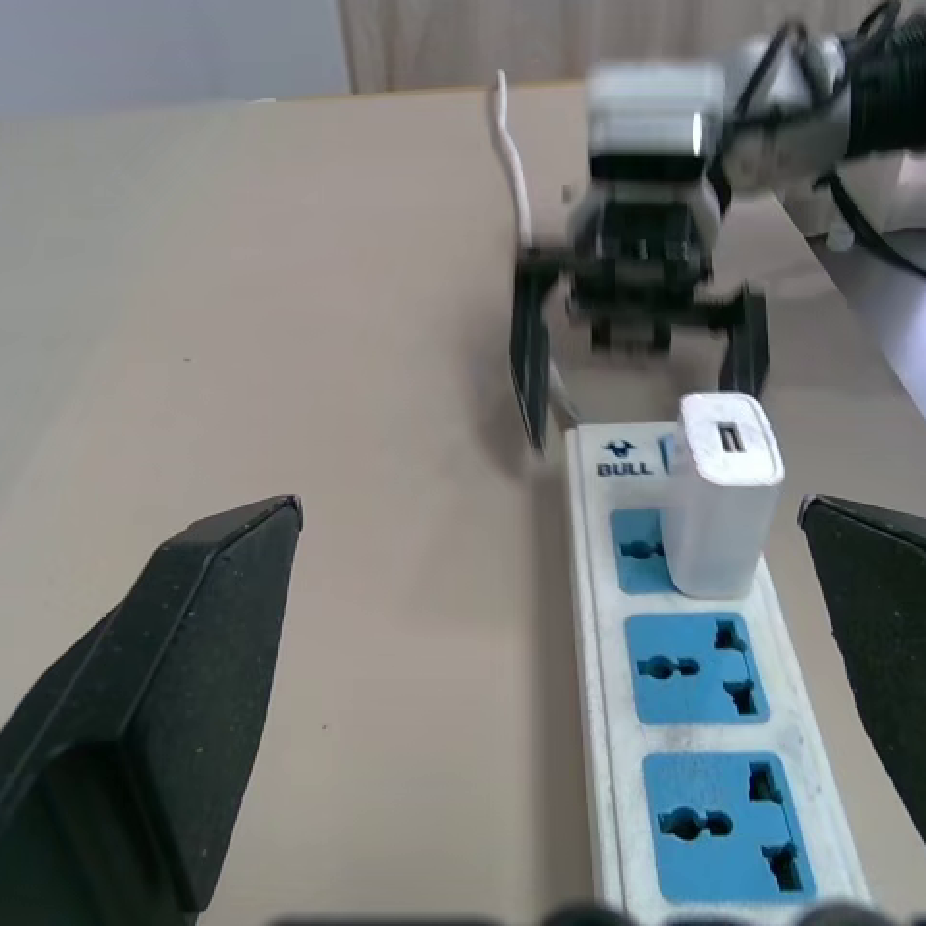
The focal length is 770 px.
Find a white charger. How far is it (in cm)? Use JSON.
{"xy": [728, 471], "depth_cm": 19.4}
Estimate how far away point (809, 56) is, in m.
0.31
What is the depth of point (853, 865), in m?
0.16
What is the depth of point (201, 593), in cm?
7.2
